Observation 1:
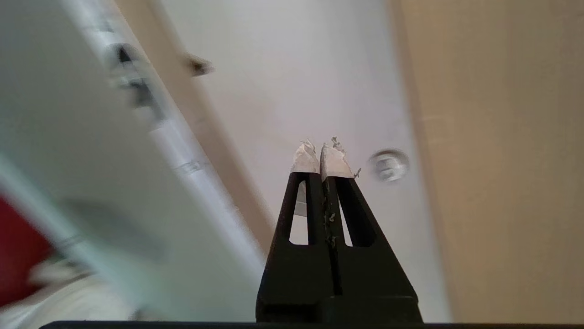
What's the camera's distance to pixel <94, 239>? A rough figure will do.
58 cm.
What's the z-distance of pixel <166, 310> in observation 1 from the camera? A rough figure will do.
66 cm.
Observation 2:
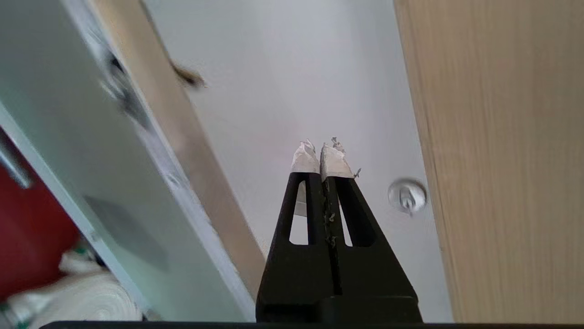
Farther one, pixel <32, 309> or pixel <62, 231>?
Pixel <62, 231>.
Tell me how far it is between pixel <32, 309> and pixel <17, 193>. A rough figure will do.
25 cm.
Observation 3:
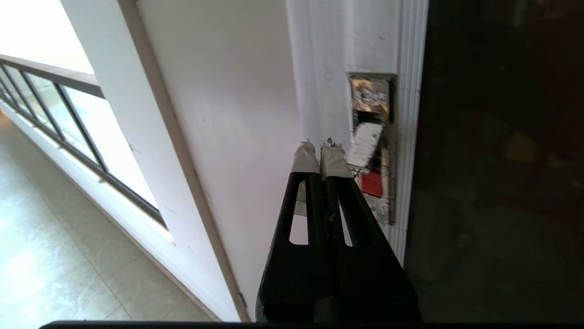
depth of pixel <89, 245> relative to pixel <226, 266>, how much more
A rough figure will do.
118 cm.
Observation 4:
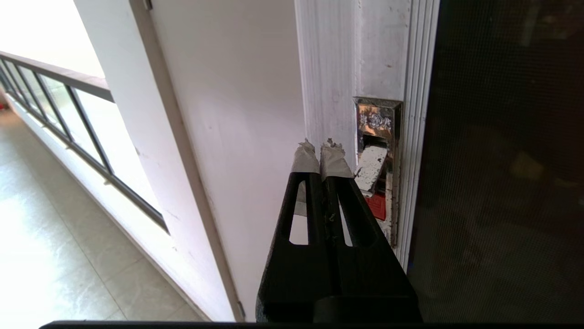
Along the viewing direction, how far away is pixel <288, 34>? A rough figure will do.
42 cm.
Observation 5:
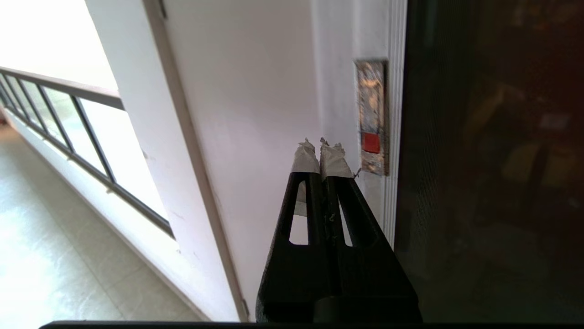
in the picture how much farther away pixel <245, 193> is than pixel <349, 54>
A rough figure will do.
40 cm.
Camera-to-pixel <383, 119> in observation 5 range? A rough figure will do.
41 cm.
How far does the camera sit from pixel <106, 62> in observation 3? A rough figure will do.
88 cm.
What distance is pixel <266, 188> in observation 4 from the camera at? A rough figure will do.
66 cm.
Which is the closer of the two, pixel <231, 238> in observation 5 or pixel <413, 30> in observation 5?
Pixel <413, 30> in observation 5.
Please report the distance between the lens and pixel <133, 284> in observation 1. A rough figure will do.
64 cm.
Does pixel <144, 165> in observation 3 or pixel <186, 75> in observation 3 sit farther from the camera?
Pixel <144, 165> in observation 3.
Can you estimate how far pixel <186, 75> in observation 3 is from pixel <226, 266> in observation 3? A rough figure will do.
73 cm.
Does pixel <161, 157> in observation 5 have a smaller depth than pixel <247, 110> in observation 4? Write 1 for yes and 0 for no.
0
